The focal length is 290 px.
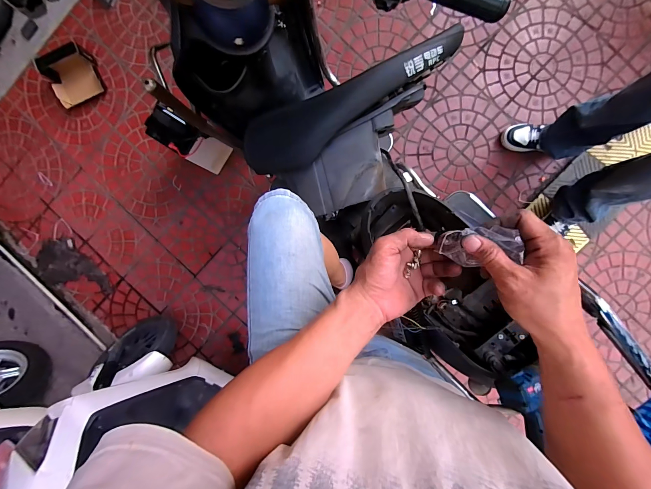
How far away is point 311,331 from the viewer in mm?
342

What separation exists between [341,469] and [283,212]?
1.051 feet

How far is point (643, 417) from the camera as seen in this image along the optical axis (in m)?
0.512

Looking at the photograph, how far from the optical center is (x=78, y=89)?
51.62 inches

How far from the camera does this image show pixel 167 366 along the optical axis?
43.06 inches

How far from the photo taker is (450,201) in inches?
34.48

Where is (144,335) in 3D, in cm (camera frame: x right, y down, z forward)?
(-79.2, 39.8, 126.7)

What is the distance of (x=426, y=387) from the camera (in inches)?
14.66

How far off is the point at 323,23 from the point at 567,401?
5.042 ft

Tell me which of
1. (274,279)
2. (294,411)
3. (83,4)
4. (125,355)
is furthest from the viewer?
(83,4)

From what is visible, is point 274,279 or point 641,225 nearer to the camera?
point 274,279

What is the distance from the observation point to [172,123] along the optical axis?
95.0cm

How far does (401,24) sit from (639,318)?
1661 millimetres

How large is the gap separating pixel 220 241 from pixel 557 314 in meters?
1.314

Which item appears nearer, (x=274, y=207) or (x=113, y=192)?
(x=274, y=207)

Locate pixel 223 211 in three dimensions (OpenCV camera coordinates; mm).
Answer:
(-479, -157, 1357)

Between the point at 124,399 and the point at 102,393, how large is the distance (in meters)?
0.063

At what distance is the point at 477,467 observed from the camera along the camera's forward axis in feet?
0.850

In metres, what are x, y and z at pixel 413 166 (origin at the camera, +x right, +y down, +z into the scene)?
(0.392, -0.348, 1.288)

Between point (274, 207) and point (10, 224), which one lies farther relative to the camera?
point (10, 224)

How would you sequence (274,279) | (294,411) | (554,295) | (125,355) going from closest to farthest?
(554,295)
(294,411)
(274,279)
(125,355)

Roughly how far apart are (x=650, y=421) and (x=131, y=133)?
1881 mm

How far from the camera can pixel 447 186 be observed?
1.275 metres
